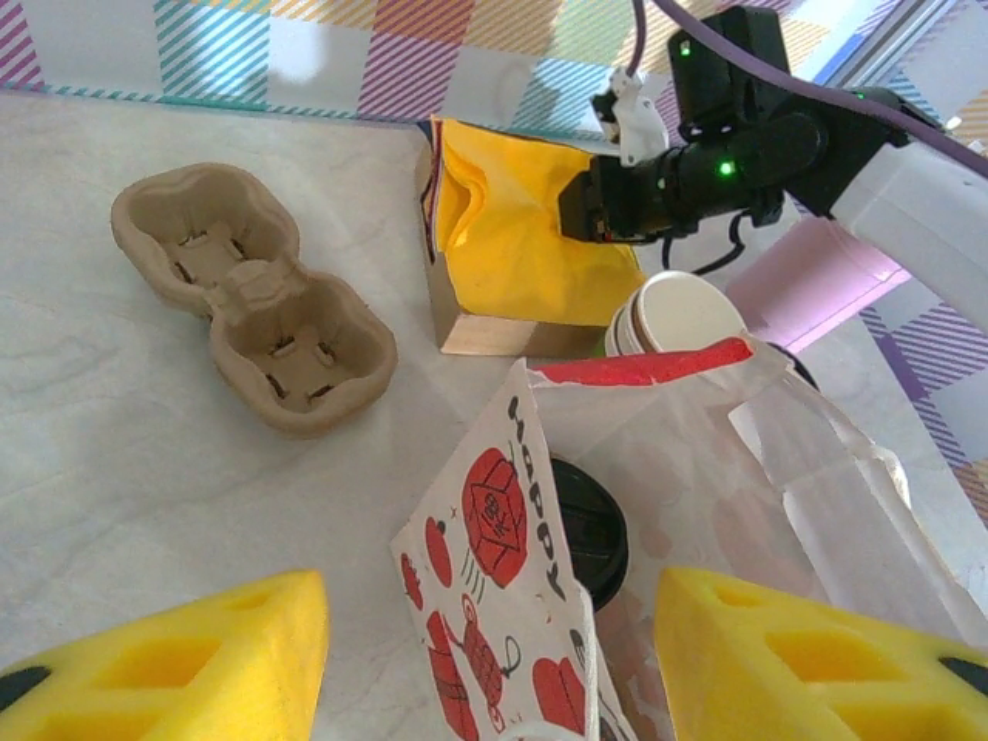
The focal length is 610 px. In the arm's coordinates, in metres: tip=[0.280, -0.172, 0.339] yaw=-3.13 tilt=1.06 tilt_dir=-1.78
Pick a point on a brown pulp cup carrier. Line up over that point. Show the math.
Brown pulp cup carrier: pixel (255, 294)
Going straight down, the gripper lands at: (288, 716)
Offset right in the image ≈ -0.066 m
Offset up in the image ≈ 0.238 m
Image right, in the arm's axes = (cos(yaw), sin(yaw)) = (cos(-3.13), sin(-3.13)) = (-1.000, -0.012)
Image up, in the arm's axes = (-sin(yaw), cos(yaw)) = (0.012, -1.000)
Move = offset right × image right + offset up × image up = -0.066 × (-1.000, -0.012) + 0.238 × (0.012, -1.000) = (0.069, -0.237) m
Goal = tip + move = (0.280, -0.172) + (0.069, -0.237) = (0.349, -0.409) m
Distance to move = √(0.069² + (-0.237)²) = 0.247 m
Lined up before the move (within 0.02 m)? 0.247 ≥ 0.02, so no
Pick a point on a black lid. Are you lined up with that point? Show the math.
Black lid: pixel (595, 527)
Going straight down, the gripper lands at: (288, 716)
Offset right in the image ≈ 0.131 m
Offset up in the image ≈ 0.083 m
Image right, in the arm's axes = (cos(yaw), sin(yaw)) = (cos(-3.13), sin(-3.13)) = (-1.000, -0.012)
Image up, in the arm's axes = (-sin(yaw), cos(yaw)) = (0.012, -1.000)
Move = offset right × image right + offset up × image up = 0.131 × (-1.000, -0.012) + 0.083 × (0.012, -1.000) = (-0.130, -0.085) m
Goal = tip + move = (0.280, -0.172) + (-0.130, -0.085) = (0.150, -0.257) m
Distance to move = √((-0.130)² + (-0.085)²) = 0.155 m
Lined up (within 0.02 m)? 0.155 ≥ 0.02, so no
